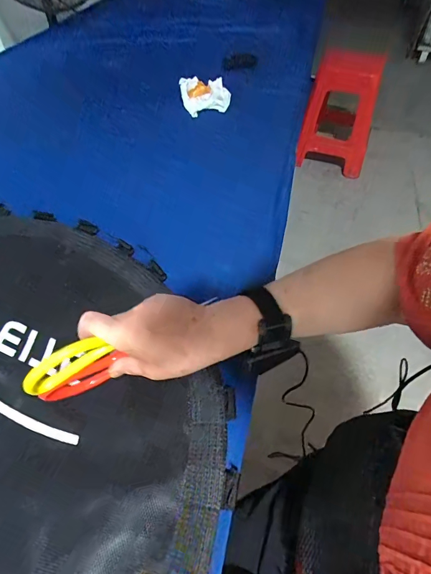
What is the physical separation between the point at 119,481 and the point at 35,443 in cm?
10.2

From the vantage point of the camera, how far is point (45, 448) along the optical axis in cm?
37.5

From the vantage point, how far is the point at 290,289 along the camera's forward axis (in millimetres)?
369

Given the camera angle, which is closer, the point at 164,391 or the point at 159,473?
the point at 159,473

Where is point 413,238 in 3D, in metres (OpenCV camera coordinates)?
(0.198, -0.049, 0.356)

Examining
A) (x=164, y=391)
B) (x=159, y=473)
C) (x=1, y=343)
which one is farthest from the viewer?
(x=1, y=343)

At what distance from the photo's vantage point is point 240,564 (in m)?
0.414

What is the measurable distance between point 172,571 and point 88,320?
0.232 metres

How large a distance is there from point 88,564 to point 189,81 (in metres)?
0.955

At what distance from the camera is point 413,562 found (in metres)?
0.197

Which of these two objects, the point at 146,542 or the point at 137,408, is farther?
the point at 137,408

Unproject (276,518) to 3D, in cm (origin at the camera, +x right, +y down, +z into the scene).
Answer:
(7.6, 29.1, 44.7)

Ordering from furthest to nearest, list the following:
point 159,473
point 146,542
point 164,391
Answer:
point 164,391 > point 159,473 > point 146,542

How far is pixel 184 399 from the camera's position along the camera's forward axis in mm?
388

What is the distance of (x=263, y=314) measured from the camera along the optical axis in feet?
1.155

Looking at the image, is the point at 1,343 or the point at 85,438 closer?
the point at 85,438

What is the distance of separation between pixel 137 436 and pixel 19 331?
0.220m

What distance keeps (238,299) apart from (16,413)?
0.904ft

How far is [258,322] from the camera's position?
0.351m

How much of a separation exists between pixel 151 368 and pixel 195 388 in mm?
64

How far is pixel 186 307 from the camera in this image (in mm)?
363

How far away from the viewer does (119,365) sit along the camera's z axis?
379mm

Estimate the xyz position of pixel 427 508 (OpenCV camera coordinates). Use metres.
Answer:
(0.119, 0.125, 0.200)
